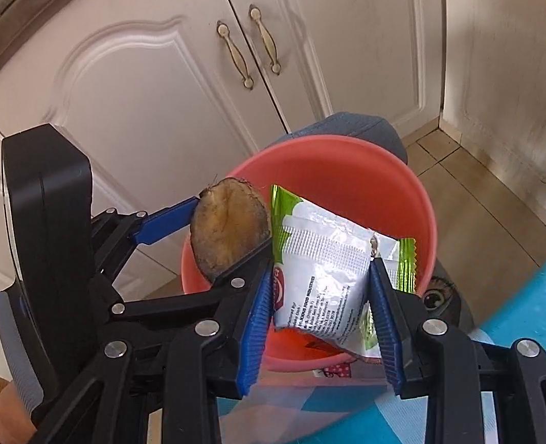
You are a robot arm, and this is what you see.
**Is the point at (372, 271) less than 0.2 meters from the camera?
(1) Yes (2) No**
(1) Yes

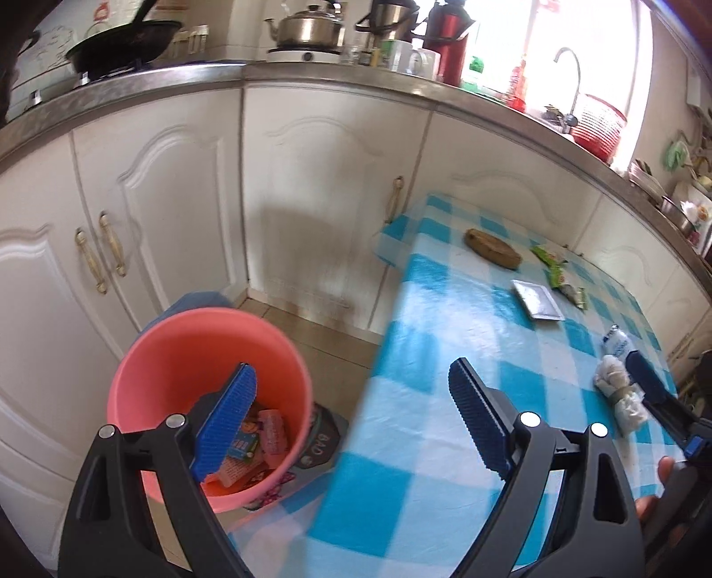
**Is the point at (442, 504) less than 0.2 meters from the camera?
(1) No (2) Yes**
(2) Yes

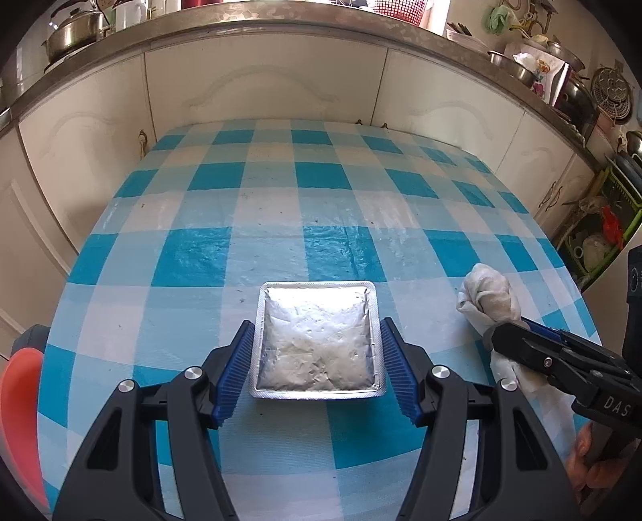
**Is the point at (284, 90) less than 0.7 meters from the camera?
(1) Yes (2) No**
(1) Yes

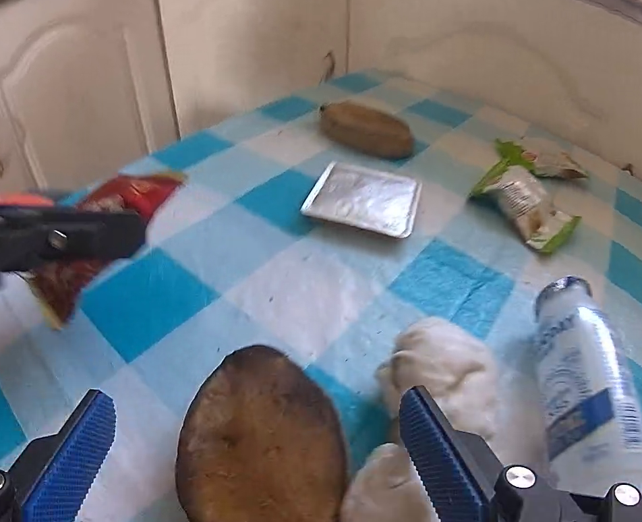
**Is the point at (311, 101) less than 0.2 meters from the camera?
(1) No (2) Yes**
(1) No

